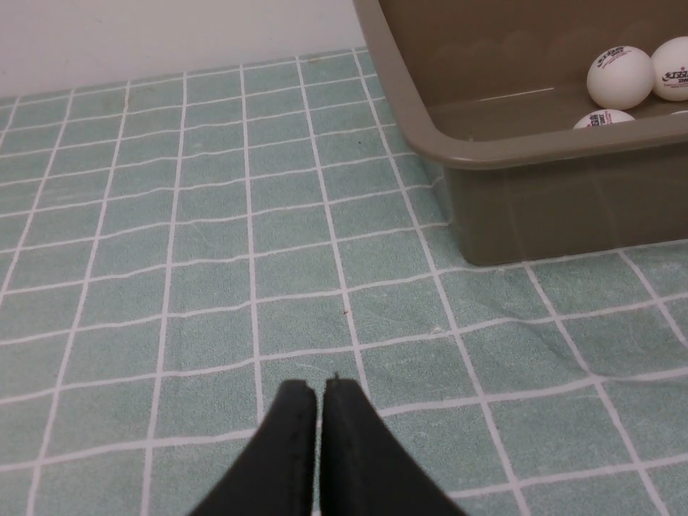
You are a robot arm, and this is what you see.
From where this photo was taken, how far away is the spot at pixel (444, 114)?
approx. 0.455 m

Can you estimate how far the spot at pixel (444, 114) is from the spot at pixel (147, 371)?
approx. 0.272 m

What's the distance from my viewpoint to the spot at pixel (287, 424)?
approx. 0.095 m

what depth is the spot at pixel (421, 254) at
approx. 0.348 m

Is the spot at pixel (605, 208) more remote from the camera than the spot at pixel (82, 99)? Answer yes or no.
no

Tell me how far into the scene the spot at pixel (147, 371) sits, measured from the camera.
approx. 0.300 m

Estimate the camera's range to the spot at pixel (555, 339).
approx. 0.298 m

